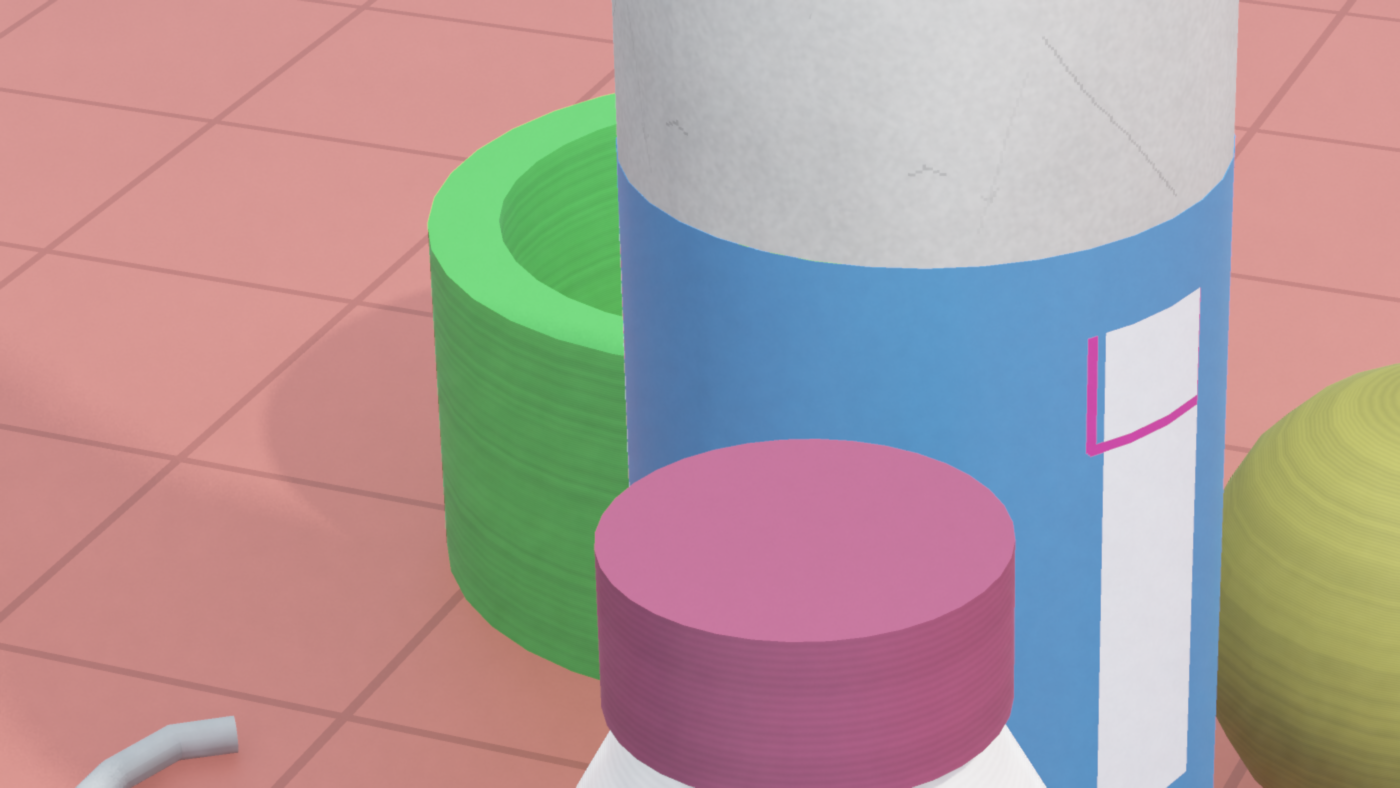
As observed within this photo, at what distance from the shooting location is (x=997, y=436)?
1.293 ft

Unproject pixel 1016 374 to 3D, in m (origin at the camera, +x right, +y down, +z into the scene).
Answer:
(0.029, -0.002, 0.392)

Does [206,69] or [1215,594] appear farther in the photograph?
[206,69]

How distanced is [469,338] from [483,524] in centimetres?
2.7

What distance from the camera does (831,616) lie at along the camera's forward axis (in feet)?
0.957

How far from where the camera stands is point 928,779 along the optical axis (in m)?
0.297

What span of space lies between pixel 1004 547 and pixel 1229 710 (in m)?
0.198

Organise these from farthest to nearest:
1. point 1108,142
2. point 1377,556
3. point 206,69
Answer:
point 206,69
point 1377,556
point 1108,142

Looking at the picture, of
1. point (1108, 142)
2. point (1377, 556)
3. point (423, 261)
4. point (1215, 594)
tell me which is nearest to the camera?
point (1108, 142)

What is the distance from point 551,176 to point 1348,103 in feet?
0.601

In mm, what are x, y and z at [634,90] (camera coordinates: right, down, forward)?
(-6, -29, 398)

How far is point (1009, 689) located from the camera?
0.303m

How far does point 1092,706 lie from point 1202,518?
0.071ft

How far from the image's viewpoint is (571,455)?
0.534 m

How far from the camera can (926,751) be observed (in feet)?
0.970

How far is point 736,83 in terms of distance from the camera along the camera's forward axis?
38.4cm

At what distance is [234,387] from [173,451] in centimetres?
2.1

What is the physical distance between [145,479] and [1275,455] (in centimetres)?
18.2

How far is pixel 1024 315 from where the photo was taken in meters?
0.389

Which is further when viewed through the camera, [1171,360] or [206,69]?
[206,69]

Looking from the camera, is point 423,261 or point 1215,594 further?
point 423,261

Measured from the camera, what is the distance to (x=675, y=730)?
0.971 feet

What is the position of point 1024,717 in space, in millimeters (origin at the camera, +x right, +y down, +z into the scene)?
(31, 31, 409)
